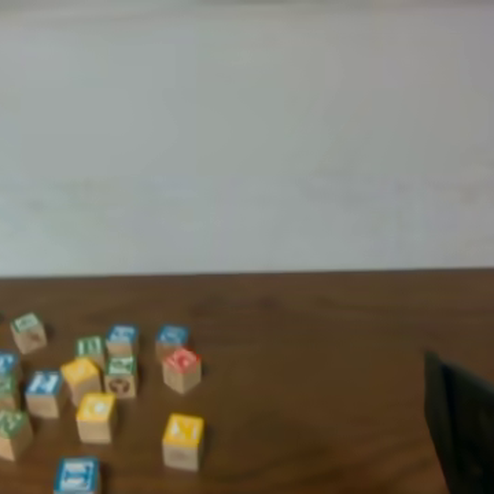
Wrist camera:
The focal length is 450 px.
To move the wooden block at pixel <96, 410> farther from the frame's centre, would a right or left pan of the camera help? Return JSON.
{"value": "right"}
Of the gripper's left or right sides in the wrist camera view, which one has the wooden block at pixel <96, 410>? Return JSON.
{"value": "left"}
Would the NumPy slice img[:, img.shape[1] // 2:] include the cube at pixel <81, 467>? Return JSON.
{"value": "no"}
